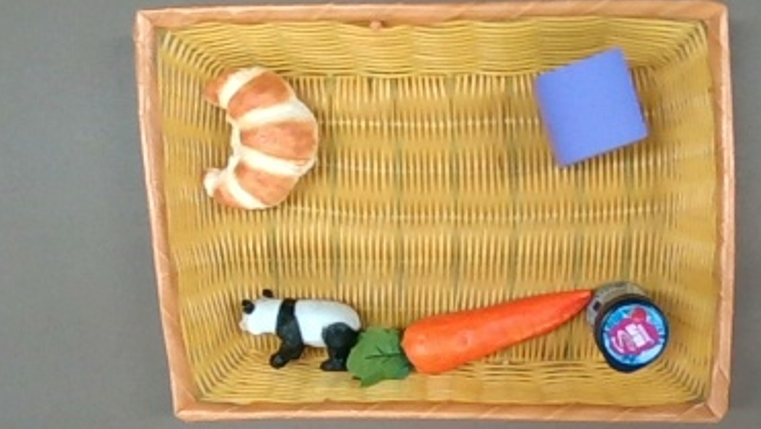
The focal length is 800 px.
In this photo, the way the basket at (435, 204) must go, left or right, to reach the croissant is left.
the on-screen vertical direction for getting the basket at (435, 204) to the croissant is up
